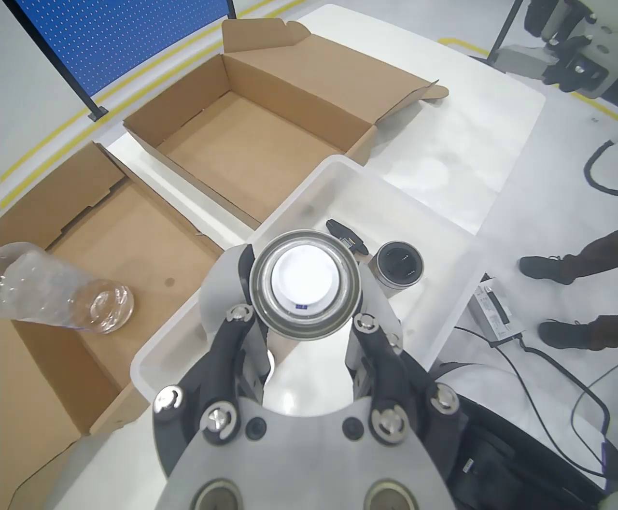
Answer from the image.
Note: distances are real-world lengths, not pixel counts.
The direct distance between the spot at column 359, row 119 and the spot at column 199, row 245 works out to 29 cm.
The straight-line distance between the spot at column 495, row 241 and the spot at column 215, row 188 is 133 cm.
The distance between the lens and the spot at column 187, row 18 is 173 cm.
Of the spot at column 495, row 241 and the spot at column 199, row 245, the one in front from the camera's view is the spot at column 199, row 245.
The range from the camera to the spot at column 215, row 188 is 36 cm.
